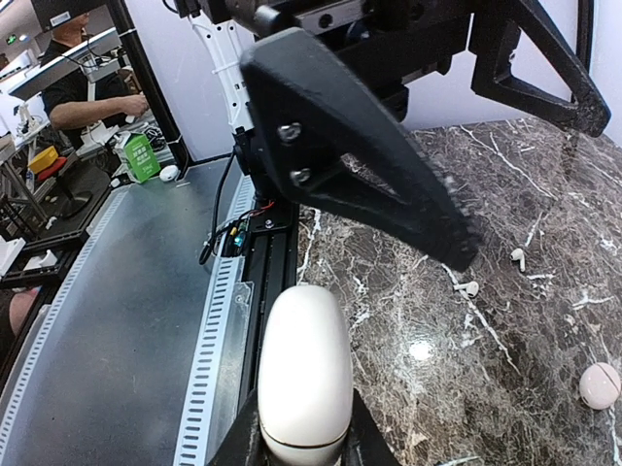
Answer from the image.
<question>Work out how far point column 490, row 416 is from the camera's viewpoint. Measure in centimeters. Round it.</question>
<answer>25</answer>
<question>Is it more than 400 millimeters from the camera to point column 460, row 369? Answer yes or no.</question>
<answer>No</answer>
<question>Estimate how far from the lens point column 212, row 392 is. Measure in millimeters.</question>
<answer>341</answer>
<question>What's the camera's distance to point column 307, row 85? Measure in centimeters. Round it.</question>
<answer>8</answer>
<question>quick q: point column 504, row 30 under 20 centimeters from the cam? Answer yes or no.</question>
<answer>Yes</answer>
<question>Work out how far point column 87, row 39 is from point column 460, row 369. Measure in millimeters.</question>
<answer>1020</answer>
